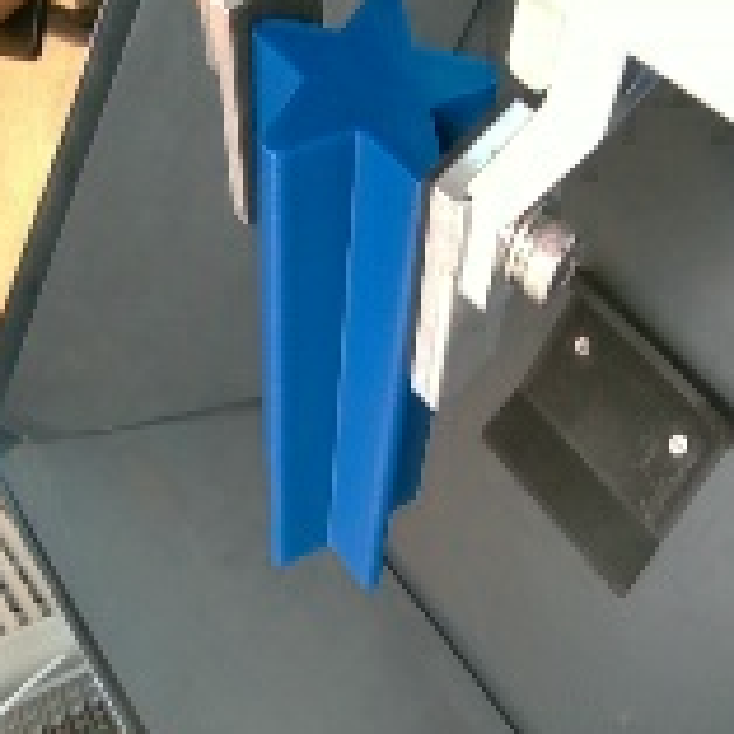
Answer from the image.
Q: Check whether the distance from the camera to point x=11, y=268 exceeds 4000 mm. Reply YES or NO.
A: NO.
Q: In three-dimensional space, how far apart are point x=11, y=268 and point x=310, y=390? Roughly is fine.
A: Roughly 2004 mm.
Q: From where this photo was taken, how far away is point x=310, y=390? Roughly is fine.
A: Roughly 150 mm.
